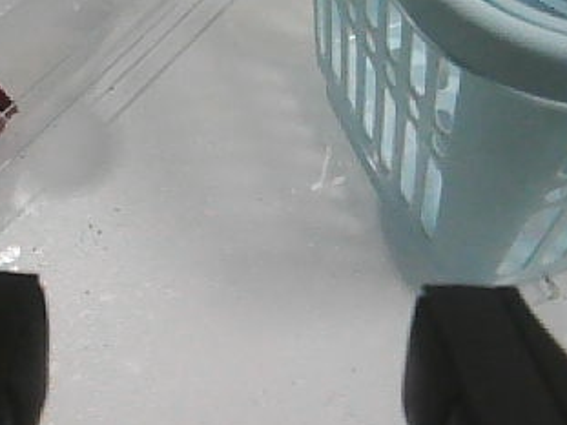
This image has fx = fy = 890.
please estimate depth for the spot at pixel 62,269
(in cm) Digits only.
40.5
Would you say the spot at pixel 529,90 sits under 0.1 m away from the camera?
no
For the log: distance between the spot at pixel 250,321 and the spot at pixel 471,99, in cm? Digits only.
15.1
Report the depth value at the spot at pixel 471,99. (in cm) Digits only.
29.5
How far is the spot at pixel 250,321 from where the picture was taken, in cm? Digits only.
39.4
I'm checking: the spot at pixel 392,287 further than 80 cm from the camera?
no
